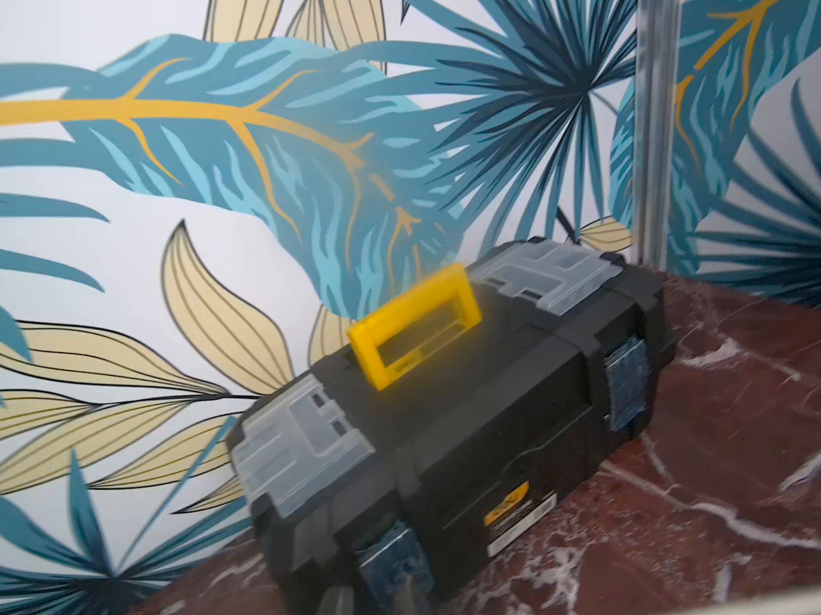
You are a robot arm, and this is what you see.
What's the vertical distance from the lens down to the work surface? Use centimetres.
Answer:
The camera is at 40.3 cm.
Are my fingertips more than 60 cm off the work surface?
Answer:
Nope
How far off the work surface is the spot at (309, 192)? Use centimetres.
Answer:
Its height is 31.0 cm.
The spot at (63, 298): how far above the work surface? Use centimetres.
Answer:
Its height is 32.5 cm.
